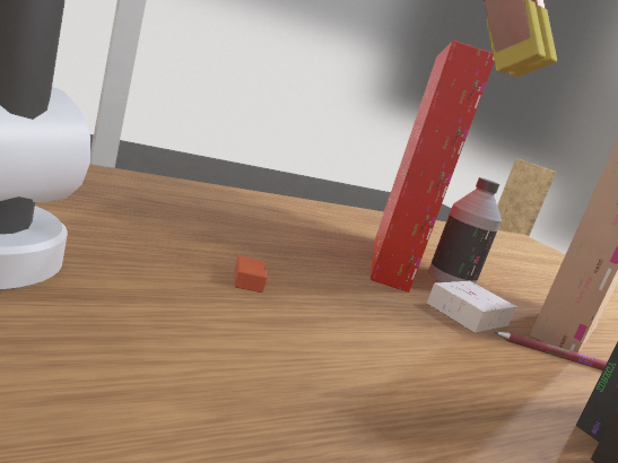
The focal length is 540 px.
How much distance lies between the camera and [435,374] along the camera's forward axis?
1.513 feet

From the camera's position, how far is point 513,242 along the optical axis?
1203 mm

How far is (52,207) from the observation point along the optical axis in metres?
0.587

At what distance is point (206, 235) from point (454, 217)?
331 mm

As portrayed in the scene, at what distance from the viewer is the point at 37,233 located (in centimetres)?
42.5

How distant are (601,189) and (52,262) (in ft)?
1.786

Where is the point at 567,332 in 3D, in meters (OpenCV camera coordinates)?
(0.300, 0.117, 0.600)

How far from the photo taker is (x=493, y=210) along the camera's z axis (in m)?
0.709

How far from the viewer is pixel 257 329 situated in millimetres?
450

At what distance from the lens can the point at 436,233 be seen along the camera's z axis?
104.6 cm

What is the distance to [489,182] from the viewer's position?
2.323 ft

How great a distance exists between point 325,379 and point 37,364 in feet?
0.632

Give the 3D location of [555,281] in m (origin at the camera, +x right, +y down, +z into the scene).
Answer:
(0.287, 0.059, 0.605)

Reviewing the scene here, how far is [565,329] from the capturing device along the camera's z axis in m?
0.601

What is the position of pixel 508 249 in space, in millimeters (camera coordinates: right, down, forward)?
(424, 37, 1109)
